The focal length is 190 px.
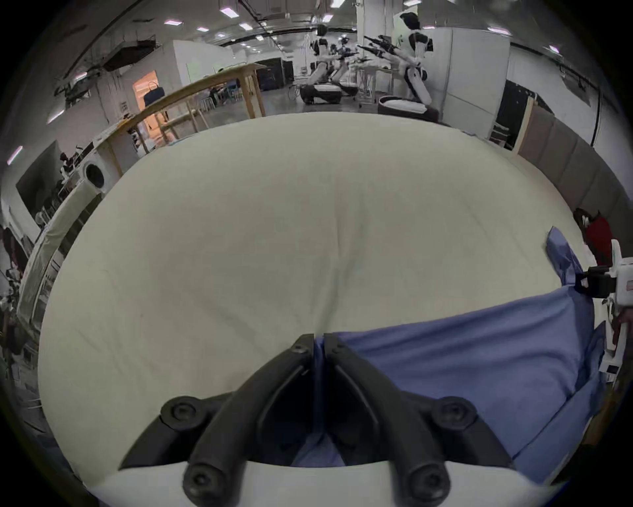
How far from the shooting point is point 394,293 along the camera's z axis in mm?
161

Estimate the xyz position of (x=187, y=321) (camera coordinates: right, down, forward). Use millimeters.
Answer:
(-129, 67, 149)

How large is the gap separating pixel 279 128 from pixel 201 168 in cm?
26.2

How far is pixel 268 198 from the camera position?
0.252 metres

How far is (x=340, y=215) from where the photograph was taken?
0.224 metres

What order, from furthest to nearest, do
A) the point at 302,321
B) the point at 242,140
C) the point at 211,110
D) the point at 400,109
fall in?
the point at 211,110 → the point at 400,109 → the point at 242,140 → the point at 302,321

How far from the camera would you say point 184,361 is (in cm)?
12.5

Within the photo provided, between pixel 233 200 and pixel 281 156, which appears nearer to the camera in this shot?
pixel 233 200

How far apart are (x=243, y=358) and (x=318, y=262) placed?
112mm

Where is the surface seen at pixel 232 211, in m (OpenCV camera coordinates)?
(-0.117, -0.060, 0.241)

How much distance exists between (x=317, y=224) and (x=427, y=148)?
39.2 centimetres

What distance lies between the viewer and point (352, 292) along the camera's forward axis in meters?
0.164

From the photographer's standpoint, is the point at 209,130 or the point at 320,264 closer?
the point at 320,264

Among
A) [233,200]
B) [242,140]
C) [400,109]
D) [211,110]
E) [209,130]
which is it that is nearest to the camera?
[233,200]

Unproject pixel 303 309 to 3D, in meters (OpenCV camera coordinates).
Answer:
(-0.012, 0.048, 0.157)

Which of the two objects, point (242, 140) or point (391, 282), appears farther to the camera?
point (242, 140)

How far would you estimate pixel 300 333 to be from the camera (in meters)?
0.144

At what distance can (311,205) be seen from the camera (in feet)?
0.776

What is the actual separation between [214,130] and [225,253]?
68.9 centimetres

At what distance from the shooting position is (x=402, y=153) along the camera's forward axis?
13.21 inches

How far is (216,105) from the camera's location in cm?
408.3

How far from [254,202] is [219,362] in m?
0.203

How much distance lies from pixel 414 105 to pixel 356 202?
2248 millimetres
